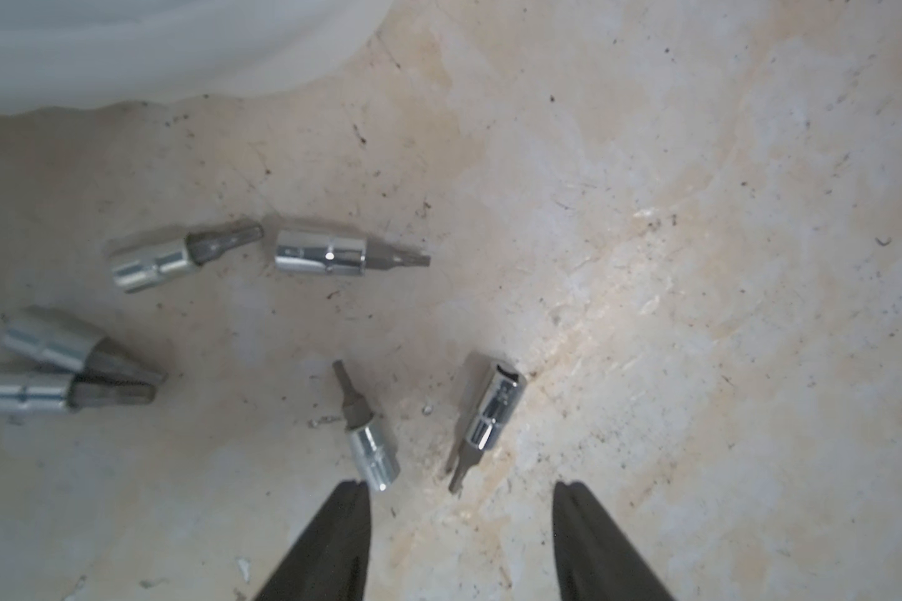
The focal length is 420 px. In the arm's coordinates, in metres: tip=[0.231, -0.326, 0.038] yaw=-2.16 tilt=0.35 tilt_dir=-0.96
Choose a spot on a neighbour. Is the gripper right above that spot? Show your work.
Neighbour: at (373, 443)
Where the gripper would land: (432, 423)
Error right in the image ≈ -0.016 m
Error up in the image ≈ -0.001 m
Image right, in the arm's axes = (cos(yaw), sin(yaw)) = (cos(-2.16), sin(-2.16)) = (-0.556, -0.831)
Image up, in the arm's axes = (-sin(yaw), cos(yaw)) = (0.831, -0.556)
Move = error right · image right + error up · image up = -0.016 · (-0.556, -0.831) + (-0.001) · (0.831, -0.556) = (0.008, 0.014) m
New position = tip + move = (0.231, -0.326) + (0.008, 0.014) = (0.239, -0.312) m
Length of the move = √(0.008² + 0.014²) = 0.016 m
Lined up (within 0.02 m)? 0.016 < 0.02, so yes
